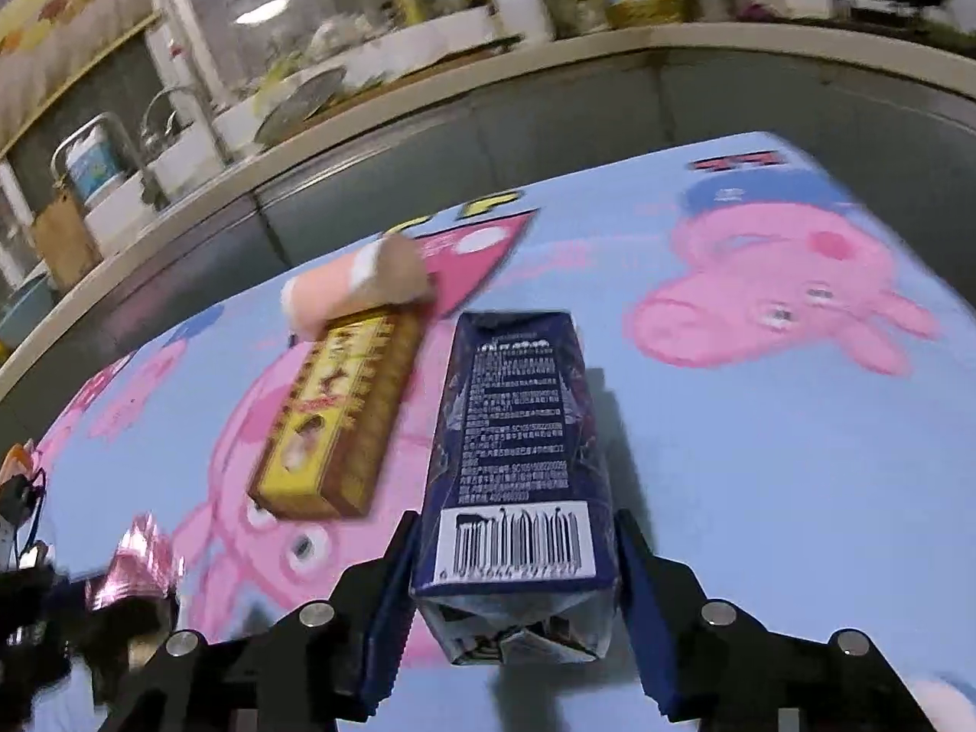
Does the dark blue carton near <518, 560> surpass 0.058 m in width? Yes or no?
no

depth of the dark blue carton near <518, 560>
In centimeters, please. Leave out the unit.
8.7

